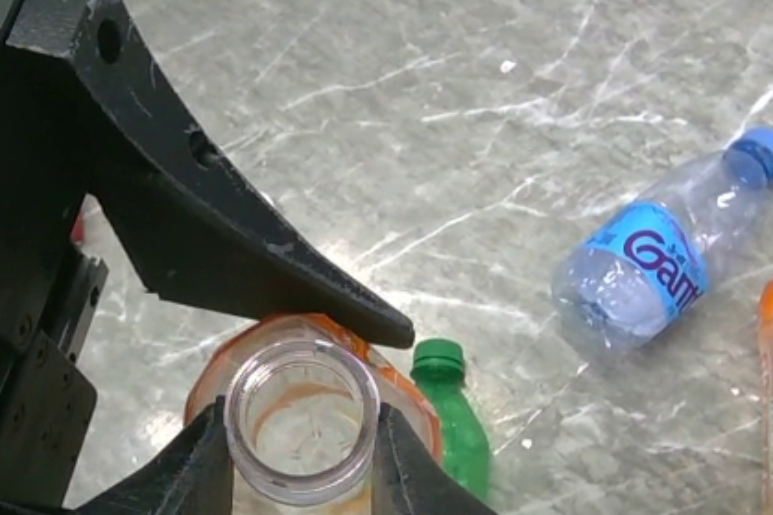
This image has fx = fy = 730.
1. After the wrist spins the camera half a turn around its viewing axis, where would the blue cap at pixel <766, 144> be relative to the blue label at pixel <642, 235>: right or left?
Left
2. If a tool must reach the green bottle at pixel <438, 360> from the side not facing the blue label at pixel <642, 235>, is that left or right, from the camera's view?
Left
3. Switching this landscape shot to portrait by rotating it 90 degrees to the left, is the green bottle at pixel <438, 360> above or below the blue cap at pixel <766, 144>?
Below
